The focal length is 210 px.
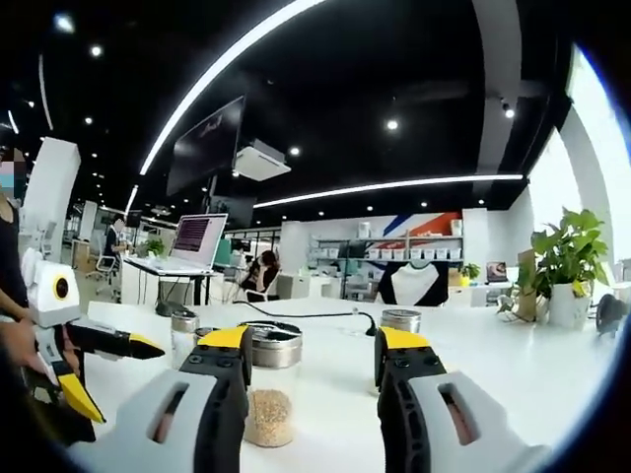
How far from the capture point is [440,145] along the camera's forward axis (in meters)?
2.695

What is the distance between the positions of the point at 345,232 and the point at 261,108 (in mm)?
3890

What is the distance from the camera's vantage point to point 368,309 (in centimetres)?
87.3

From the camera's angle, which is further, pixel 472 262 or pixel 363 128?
pixel 472 262

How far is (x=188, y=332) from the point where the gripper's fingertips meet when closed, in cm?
21.6

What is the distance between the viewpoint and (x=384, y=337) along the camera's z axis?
93 millimetres

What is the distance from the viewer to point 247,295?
7.533 feet

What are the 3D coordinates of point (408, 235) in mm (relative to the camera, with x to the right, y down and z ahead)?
(2282, -29, 4663)

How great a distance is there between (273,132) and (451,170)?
3361 millimetres

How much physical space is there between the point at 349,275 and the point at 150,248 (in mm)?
3466

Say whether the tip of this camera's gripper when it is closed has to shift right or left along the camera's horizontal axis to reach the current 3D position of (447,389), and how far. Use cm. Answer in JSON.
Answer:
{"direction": "right", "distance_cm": 3.4}

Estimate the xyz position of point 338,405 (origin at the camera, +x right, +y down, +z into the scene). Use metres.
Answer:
(0.031, 0.209, 0.193)

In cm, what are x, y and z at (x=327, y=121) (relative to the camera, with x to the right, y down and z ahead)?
(20.3, -167.7, 271.9)

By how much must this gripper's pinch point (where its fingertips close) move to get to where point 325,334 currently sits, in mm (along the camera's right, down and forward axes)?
(20, 202, 375)

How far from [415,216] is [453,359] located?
521.8 centimetres

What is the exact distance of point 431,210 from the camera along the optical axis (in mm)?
4653

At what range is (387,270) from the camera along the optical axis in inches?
49.93

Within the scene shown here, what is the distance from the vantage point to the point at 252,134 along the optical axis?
3063 mm

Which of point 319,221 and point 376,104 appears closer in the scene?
point 376,104

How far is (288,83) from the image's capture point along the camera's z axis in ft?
6.698

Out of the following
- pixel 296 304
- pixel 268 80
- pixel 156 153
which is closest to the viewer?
pixel 296 304

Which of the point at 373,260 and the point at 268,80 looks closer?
the point at 268,80

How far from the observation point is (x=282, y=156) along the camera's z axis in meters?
3.206

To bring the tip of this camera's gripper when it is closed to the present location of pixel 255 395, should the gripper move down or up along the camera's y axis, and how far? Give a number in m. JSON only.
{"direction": "down", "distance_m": 0.064}

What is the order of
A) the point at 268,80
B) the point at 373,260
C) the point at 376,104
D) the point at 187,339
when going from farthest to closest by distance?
the point at 373,260 > the point at 376,104 > the point at 268,80 > the point at 187,339

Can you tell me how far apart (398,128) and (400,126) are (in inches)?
2.17

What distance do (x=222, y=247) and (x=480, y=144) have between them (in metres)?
3.929
